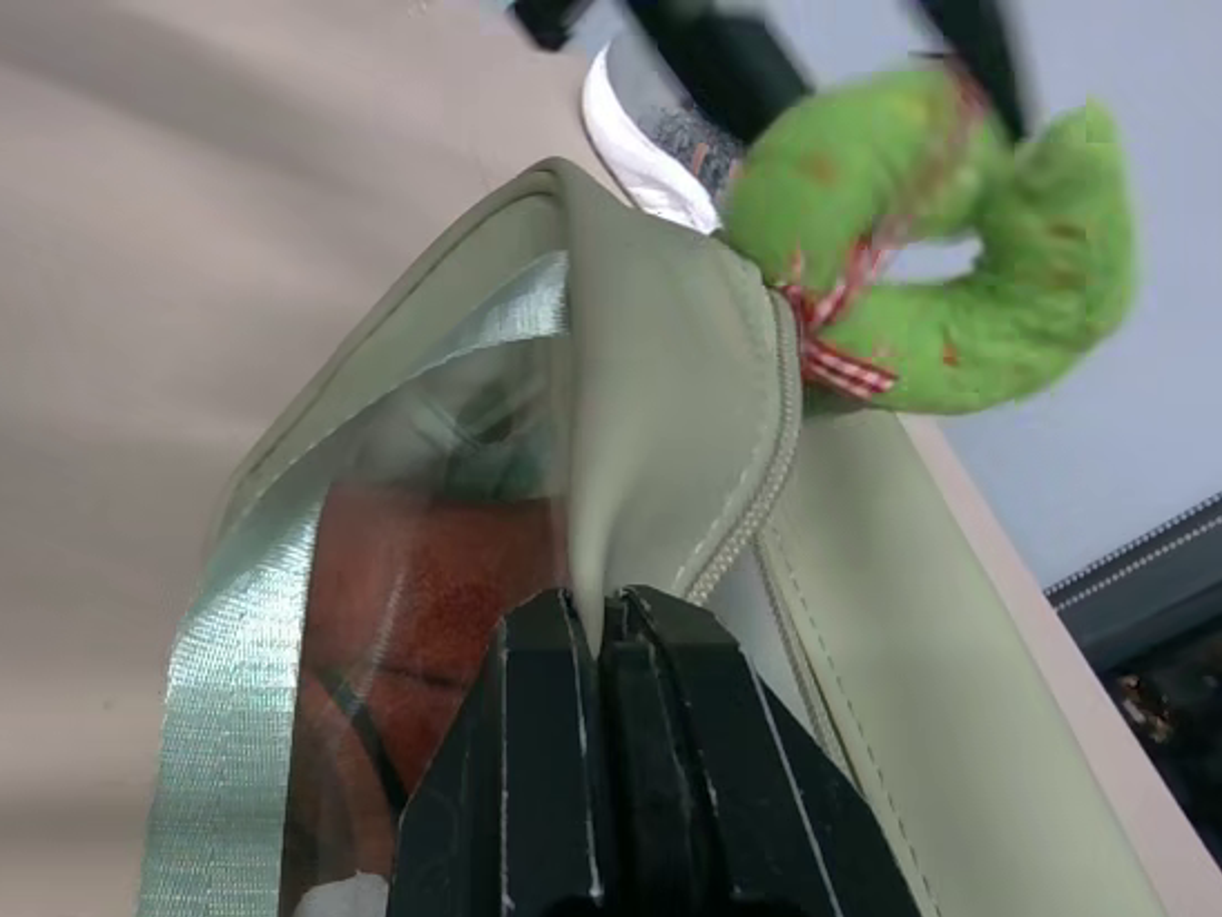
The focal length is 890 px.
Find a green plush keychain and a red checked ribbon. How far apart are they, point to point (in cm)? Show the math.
Green plush keychain: pixel (888, 161), depth ≈ 14.1 cm
Red checked ribbon: pixel (830, 367), depth ≈ 15.0 cm
Gap in the image plane ≈ 3.2 cm
Depth gap = 15.0 - 14.1 = 0.9 cm
Straight-line distance = sqrt(gap in the image plane^2 + depth gap^2) = sqrt(3.2^2 + 0.9^2) = 3.3 cm
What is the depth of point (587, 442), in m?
0.104
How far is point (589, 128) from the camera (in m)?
0.595
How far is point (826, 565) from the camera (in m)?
0.121
